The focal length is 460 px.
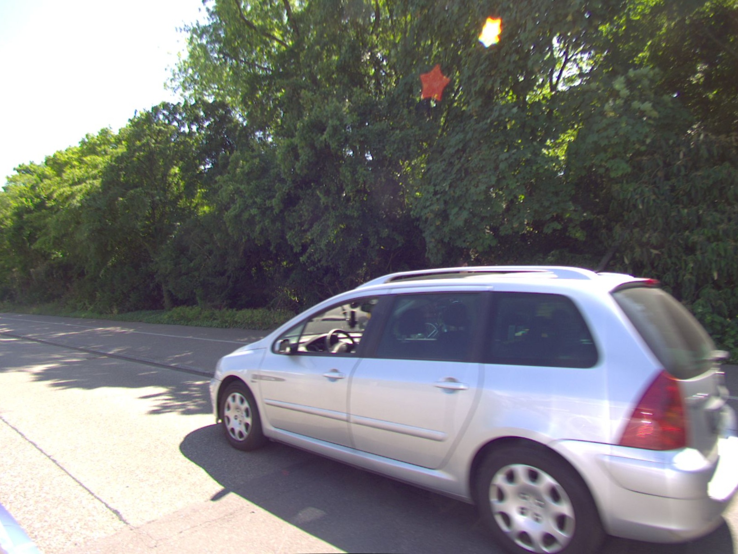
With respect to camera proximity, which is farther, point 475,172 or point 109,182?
point 109,182

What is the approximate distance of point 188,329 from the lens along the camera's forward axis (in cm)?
1199

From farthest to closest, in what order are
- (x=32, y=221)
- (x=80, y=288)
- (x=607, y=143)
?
1. (x=32, y=221)
2. (x=80, y=288)
3. (x=607, y=143)

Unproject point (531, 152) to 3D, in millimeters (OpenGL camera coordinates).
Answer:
(2941, 2198, -8424)

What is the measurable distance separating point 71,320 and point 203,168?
865cm

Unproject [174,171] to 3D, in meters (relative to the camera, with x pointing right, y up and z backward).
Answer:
(-10.94, 5.75, -25.45)

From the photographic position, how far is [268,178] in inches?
515

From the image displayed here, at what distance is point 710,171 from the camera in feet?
25.7

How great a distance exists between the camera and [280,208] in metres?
14.2

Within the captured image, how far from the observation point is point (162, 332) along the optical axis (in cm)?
1159

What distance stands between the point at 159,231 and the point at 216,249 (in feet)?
22.7

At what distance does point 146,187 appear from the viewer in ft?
63.1

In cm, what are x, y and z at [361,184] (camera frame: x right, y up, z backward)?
(-22, 252, -1287)

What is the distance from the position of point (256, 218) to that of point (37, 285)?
2958 cm

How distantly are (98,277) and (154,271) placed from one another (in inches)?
124

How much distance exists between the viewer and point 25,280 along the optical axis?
3375 centimetres

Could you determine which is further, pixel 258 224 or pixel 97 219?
pixel 97 219

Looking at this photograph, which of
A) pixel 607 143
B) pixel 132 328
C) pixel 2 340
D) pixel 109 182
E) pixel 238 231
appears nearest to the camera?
pixel 607 143

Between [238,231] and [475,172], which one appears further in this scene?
[238,231]

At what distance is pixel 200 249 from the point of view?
61.4 ft

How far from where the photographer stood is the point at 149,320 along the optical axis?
14.9 m

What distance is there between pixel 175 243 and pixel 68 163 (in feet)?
40.5

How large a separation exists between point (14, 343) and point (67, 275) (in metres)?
25.4
